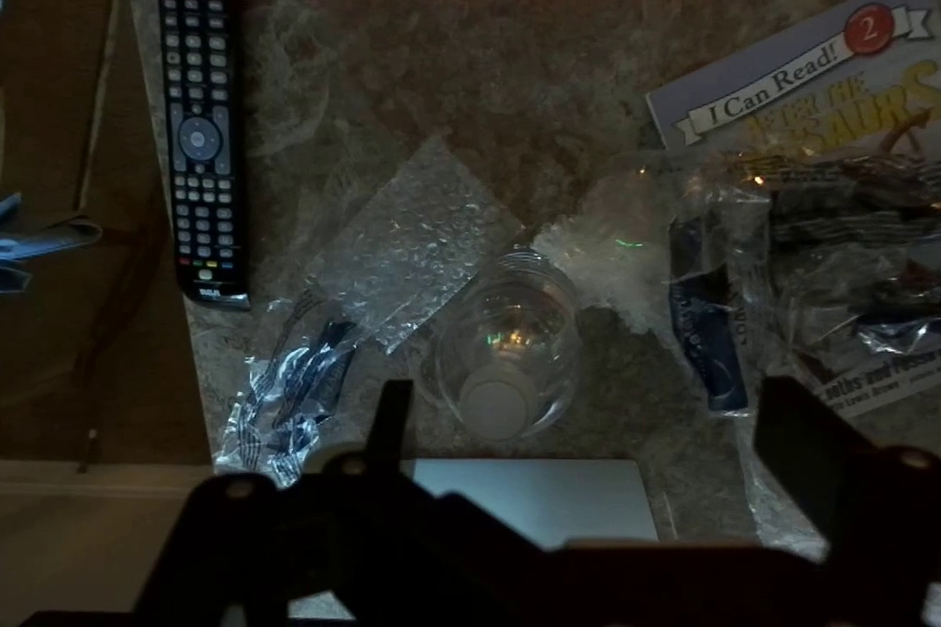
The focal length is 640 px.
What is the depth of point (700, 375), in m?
0.356
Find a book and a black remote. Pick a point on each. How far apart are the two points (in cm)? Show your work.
Book: pixel (815, 88), depth ≈ 36.1 cm
Black remote: pixel (199, 140), depth ≈ 39.6 cm
Gap across the image ≈ 36.3 cm
Depth gap = 39.6 − 36.1 = 3.5 cm
Total distance = √(gap across the image² + depth gap²) = √(36.3² + 3.5²) = 36.5 cm
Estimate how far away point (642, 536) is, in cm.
45.2
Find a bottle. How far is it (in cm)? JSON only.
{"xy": [511, 349], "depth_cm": 26.0}
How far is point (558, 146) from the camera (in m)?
0.393
